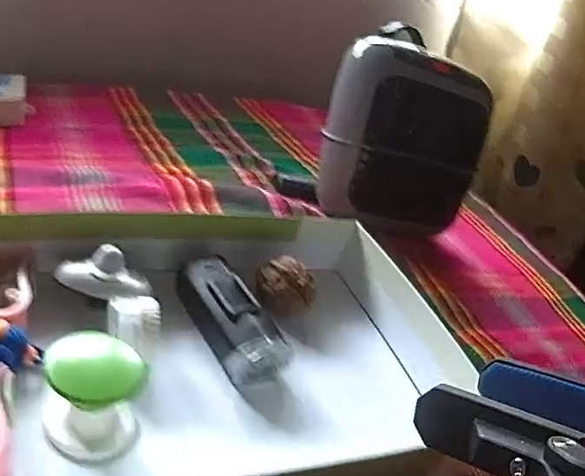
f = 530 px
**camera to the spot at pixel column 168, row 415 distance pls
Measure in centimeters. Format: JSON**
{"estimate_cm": 19.0}

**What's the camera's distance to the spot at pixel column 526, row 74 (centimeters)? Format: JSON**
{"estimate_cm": 75.3}

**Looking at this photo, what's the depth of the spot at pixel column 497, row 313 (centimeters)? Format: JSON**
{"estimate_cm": 35.3}

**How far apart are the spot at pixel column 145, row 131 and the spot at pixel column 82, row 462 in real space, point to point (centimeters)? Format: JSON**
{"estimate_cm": 32.6}

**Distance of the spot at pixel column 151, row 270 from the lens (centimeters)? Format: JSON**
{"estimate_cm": 25.8}

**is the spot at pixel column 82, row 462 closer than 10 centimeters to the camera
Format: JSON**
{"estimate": false}

